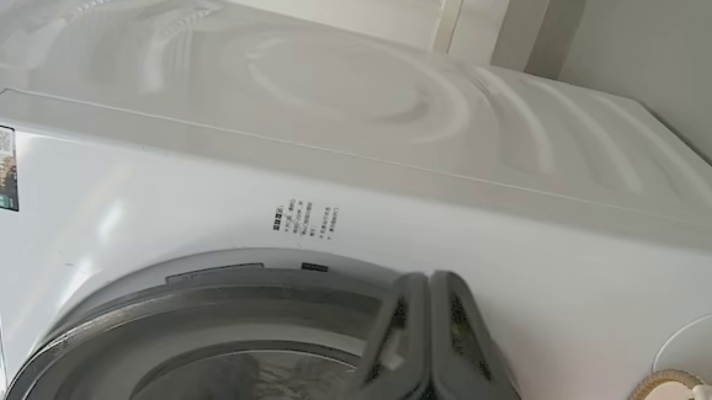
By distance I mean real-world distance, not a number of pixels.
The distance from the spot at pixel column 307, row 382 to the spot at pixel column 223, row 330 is 5.4 inches.
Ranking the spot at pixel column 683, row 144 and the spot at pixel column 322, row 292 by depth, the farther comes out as the spot at pixel column 683, row 144.
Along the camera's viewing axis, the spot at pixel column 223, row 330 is 19.9 inches out.
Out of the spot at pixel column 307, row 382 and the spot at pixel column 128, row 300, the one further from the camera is the spot at pixel column 307, row 382.
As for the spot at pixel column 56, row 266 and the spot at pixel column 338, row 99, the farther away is the spot at pixel column 338, row 99.
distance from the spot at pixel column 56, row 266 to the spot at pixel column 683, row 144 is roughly 29.1 inches
